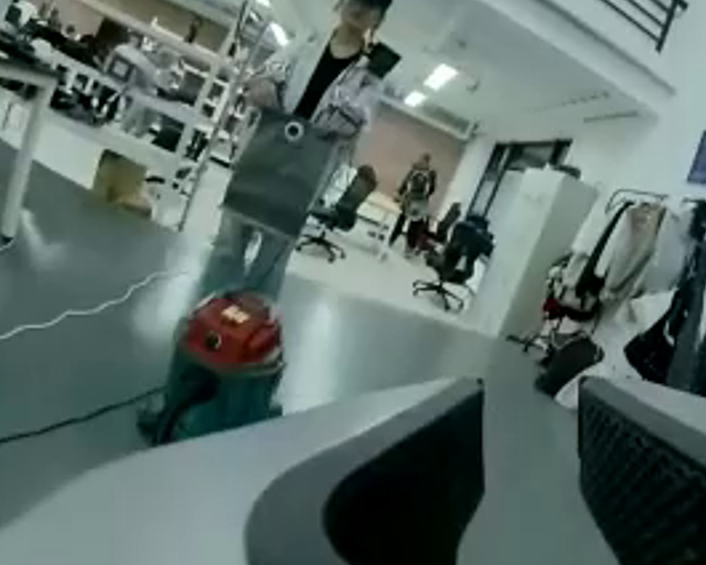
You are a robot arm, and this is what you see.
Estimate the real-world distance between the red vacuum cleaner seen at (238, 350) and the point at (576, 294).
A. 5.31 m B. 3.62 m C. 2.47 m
C. 2.47 m
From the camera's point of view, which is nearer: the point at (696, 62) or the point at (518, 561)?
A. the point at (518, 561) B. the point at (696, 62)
A. the point at (518, 561)
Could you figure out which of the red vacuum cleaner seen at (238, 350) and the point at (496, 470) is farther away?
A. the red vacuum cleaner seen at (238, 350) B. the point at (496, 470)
B. the point at (496, 470)
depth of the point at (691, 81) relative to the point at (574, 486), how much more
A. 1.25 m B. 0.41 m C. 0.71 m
C. 0.71 m
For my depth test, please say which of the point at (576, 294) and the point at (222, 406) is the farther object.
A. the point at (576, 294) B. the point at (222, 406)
A. the point at (576, 294)
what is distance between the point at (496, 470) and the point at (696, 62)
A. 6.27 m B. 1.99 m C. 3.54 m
C. 3.54 m
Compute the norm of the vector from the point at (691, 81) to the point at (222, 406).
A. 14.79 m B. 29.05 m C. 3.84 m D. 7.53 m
C. 3.84 m
